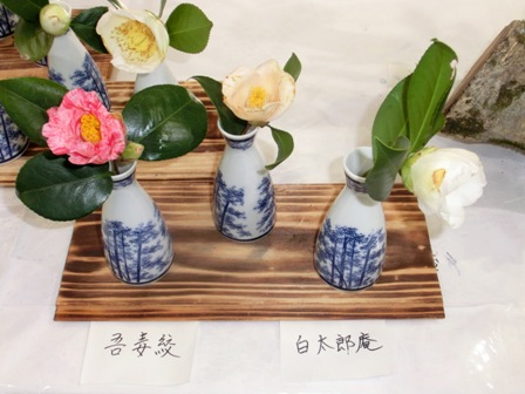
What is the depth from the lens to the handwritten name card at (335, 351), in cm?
56.2
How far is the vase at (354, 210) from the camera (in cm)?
54.6
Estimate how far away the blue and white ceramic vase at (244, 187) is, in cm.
58.0
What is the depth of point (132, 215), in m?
0.522
